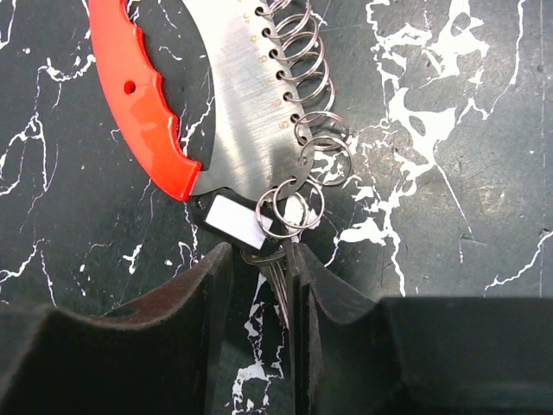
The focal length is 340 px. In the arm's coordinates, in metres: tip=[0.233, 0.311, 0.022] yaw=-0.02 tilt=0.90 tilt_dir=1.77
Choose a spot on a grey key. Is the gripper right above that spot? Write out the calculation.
Grey key: pixel (271, 265)
Going straight down, the gripper lands at: (261, 247)
Gap right in the picture ~ 0.004 m
Gap up in the picture ~ -0.009 m
Picture right, in the arm's axes = (cos(yaw), sin(yaw)) = (cos(-0.02), sin(-0.02)) = (1.000, -0.020)
Picture up, in the arm's axes = (-sin(yaw), cos(yaw)) = (0.020, 1.000)
Move = gap right * picture right + gap up * picture up = 0.004 * (1.000, -0.020) + (-0.009) * (0.020, 1.000) = (0.004, -0.009) m
New position = tip + move = (0.233, 0.311) + (0.004, -0.009) = (0.237, 0.302) m
Length of the move = sqrt(0.004**2 + (-0.009)**2) = 0.010 m
Lined up (within 0.02 m)? 0.010 < 0.02, so yes
